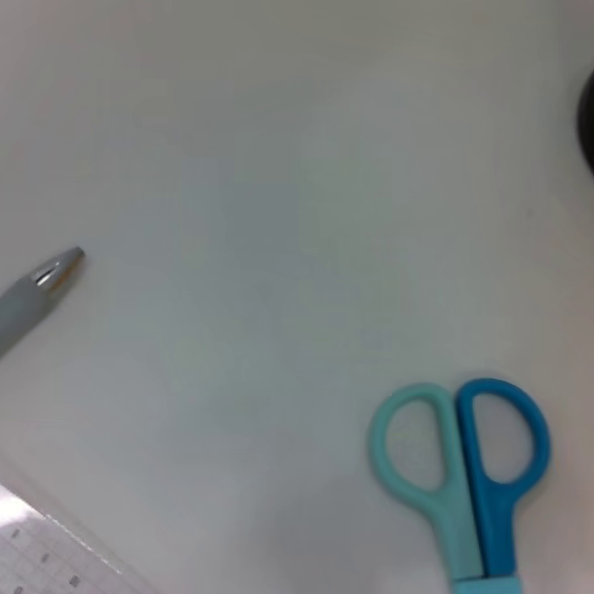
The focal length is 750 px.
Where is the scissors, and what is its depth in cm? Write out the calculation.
Location: (468, 510)
Edge pixels: (384, 486), (533, 486)
Span in pixels = 533 - 384 = 149 px
Real span ~ 4.2 cm
Distance from the camera = focal length * real span / span in pixels = 750 * 4.2 / 149 = 21.1 cm
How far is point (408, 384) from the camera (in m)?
0.224
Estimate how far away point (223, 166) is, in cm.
24.3
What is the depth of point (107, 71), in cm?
25.1
